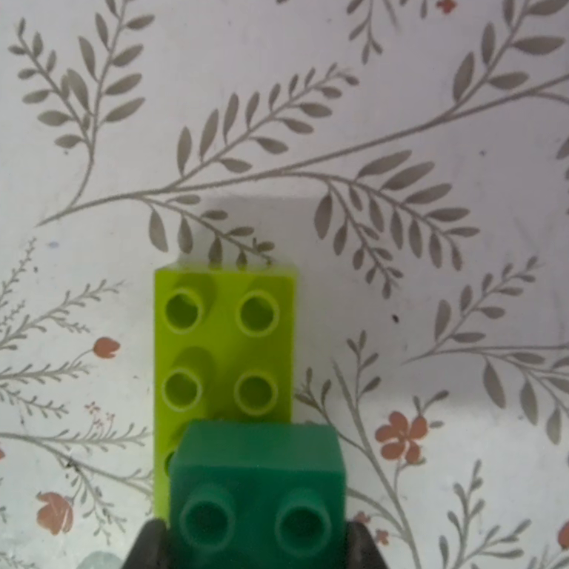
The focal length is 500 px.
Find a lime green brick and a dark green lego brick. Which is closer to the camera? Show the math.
Lime green brick: at (224, 315), depth: about 10.9 cm
Dark green lego brick: at (258, 478), depth: about 8.4 cm
Comparison: 8.4 < 10.9
Closer to the camera: dark green lego brick
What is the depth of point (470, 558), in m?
0.13
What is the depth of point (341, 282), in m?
0.13
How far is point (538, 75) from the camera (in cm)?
11.8
